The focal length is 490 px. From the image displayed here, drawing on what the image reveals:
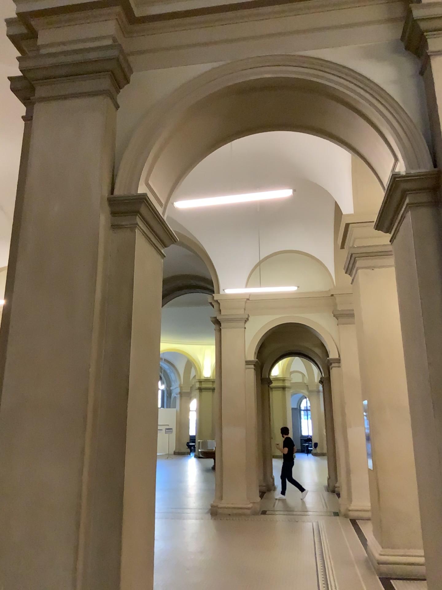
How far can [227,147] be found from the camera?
415 cm

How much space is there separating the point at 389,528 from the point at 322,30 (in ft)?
11.5

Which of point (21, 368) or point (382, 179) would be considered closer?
point (21, 368)

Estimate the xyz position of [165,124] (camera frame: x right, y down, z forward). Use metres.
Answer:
(-0.38, -1.16, 3.46)

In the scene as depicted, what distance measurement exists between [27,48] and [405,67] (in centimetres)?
263

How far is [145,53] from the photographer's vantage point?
3.62 m

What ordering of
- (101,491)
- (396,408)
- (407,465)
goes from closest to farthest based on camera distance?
(101,491)
(407,465)
(396,408)

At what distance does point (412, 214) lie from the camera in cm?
301

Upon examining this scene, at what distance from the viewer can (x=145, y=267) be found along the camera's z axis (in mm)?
3334

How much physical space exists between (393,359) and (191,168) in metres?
2.17

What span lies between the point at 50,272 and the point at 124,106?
136 centimetres

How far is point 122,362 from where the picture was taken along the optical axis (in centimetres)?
301

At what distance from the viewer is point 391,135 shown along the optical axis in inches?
123

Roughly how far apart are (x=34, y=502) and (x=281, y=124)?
3.14 metres

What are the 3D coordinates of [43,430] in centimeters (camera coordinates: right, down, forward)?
(-101, 81, 280)

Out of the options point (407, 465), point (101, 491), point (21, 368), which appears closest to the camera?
point (101, 491)

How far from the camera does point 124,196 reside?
328 centimetres

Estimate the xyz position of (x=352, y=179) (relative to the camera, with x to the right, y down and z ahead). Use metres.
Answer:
(1.09, -0.90, 4.05)

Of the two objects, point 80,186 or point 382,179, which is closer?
point 80,186

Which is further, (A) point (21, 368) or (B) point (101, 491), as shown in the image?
(A) point (21, 368)

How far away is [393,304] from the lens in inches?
140

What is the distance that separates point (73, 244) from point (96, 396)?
0.96 m

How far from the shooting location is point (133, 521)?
286cm
